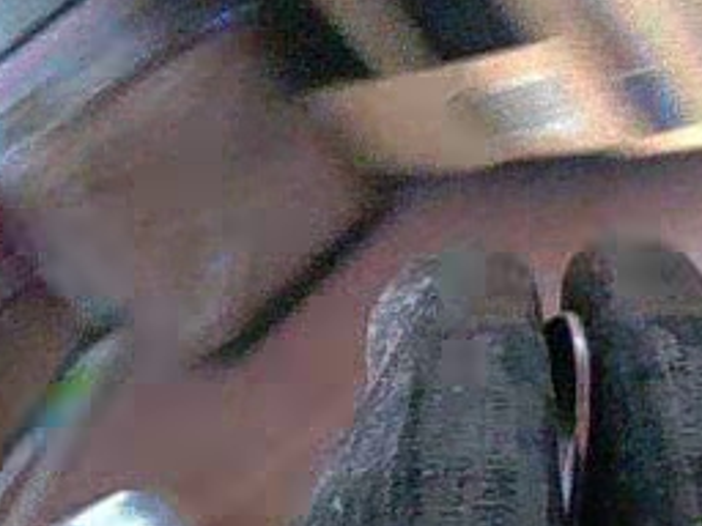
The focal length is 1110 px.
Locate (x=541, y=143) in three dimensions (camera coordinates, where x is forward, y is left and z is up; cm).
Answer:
(34.7, -6.1, 3.9)

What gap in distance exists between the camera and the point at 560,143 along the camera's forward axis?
1.114 ft

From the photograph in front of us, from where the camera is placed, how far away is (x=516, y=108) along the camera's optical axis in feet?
1.118

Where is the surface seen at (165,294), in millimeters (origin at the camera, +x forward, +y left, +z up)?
(440, 71, -12)

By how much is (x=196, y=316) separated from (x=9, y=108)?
10.5cm

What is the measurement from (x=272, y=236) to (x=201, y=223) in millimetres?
29

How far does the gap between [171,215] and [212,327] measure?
4.8cm

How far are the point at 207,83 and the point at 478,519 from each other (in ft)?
1.264

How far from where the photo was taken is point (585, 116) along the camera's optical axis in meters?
0.319

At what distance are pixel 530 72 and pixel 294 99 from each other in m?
0.148

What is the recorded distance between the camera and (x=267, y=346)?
450mm

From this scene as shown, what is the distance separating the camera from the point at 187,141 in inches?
16.95

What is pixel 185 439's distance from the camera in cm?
43.6

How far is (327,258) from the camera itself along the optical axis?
46.6cm

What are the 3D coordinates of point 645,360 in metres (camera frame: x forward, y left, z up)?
(0.070, -0.019, -0.006)

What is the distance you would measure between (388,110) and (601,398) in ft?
1.125

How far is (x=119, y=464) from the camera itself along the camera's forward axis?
0.456m

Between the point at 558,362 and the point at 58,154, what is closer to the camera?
the point at 558,362

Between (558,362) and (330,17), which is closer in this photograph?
(558,362)

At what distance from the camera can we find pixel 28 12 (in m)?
0.434
